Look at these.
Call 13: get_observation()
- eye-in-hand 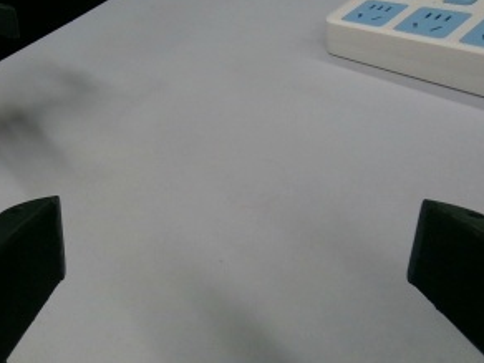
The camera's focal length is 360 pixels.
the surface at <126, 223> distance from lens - 9 in
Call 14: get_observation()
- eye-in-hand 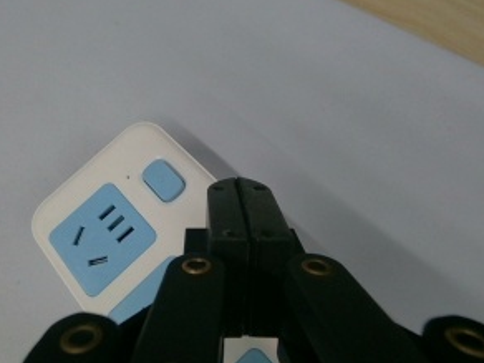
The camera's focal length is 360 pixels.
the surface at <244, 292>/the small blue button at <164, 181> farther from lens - The small blue button at <164, 181>
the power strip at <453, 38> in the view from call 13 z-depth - 9 in
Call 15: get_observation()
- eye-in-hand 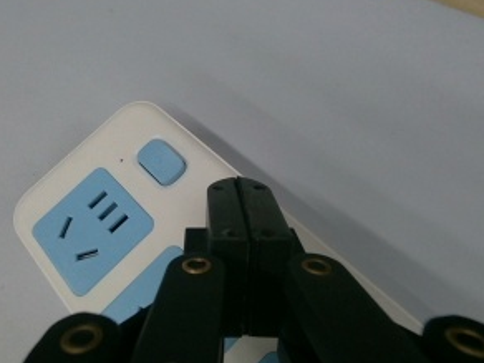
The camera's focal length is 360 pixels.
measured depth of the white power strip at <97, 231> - 5 in
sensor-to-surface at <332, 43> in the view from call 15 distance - 7 in
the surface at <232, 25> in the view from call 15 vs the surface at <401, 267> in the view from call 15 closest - The surface at <401, 267> in the view from call 15
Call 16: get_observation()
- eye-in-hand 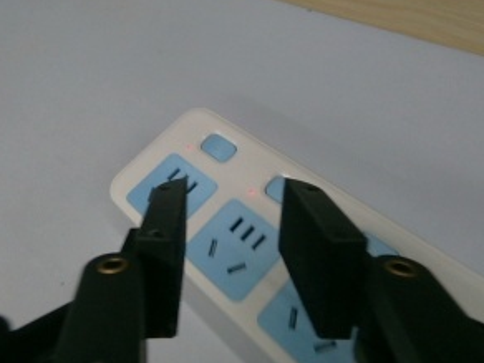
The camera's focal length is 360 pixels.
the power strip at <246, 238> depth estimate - 6 in
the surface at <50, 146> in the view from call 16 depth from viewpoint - 9 in
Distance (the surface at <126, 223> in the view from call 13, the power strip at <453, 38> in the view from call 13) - 9 in
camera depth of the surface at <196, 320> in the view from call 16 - 7 in
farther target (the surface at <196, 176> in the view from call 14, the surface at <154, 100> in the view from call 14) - The surface at <154, 100> in the view from call 14
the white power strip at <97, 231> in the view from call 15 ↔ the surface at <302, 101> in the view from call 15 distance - 4 in
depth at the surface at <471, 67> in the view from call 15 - 6 in
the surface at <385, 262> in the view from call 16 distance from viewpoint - 3 in
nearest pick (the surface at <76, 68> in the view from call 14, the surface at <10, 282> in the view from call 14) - The surface at <10, 282> in the view from call 14
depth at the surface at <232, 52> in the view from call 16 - 10 in
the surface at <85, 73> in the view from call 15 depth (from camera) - 7 in
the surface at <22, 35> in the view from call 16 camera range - 12 in
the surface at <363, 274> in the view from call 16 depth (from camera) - 3 in
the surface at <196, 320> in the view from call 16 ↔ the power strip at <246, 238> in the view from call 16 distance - 2 in
